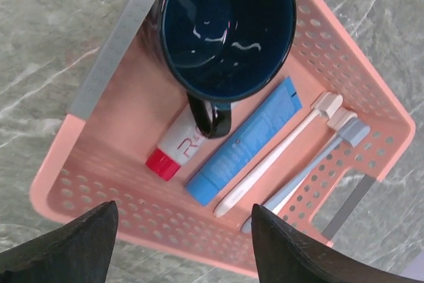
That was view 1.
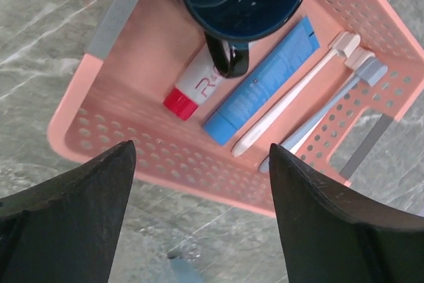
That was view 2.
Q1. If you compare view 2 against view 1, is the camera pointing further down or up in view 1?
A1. up

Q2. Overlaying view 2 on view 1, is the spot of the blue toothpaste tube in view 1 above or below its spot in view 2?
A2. below

